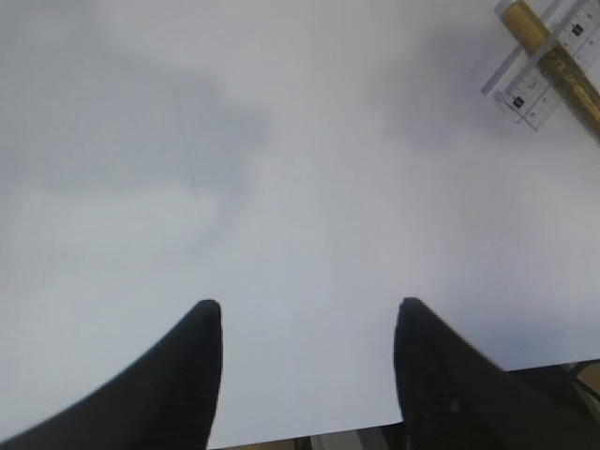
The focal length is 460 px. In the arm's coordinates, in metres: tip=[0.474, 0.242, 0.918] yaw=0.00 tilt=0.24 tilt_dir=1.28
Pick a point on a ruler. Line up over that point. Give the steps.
Ruler: at (519, 89)
Where the gripper would land: (287, 228)
Offset right in the picture ≈ 0.130 m
Offset up in the picture ≈ 0.080 m
Picture right, in the arm's axes = (cos(yaw), sin(yaw)) = (cos(0.00), sin(0.00)) = (1.000, 0.000)
Picture up, in the arm's axes = (-sin(yaw), cos(yaw)) = (0.000, 1.000)
Move = offset right × picture right + offset up × picture up = 0.130 × (1.000, 0.000) + 0.080 × (0.000, 1.000) = (0.130, 0.080) m
New position = tip + move = (0.474, 0.242) + (0.130, 0.080) = (0.604, 0.322) m
Distance to move = √(0.130² + 0.080²) = 0.153 m
Lined up already (within 0.02 m)? 0.153 ≥ 0.02, so no
